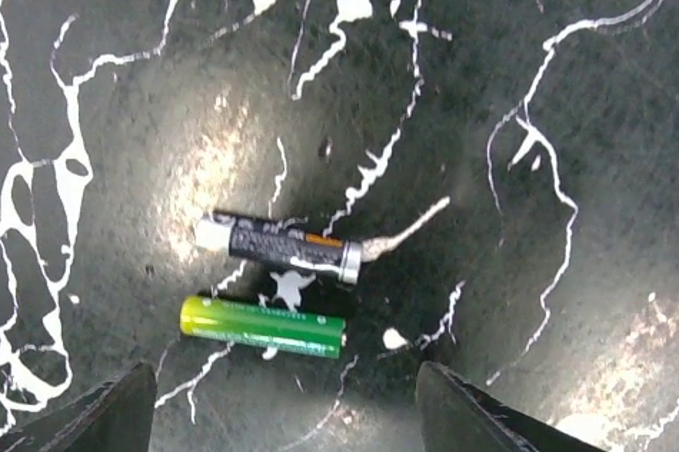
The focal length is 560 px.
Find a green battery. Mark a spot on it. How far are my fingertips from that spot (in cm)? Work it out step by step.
Where the fingertips would meet: pixel (287, 381), depth ≈ 14.9 cm
Green battery: pixel (220, 319), depth ≈ 14.8 cm
Forward = object depth - fingertip depth = 14.8 - 14.9 = -0.1 cm
Right of the fingertips ≈ -1.8 cm
Down from the fingertips ≈ -1.6 cm
Total distance = √(forward² + right² + down²) = √((-0.1)² + (-1.8)² + (-1.6)²) = 2.4 cm
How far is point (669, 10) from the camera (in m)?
0.119
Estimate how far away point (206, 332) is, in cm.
15.0
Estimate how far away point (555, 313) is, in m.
0.142
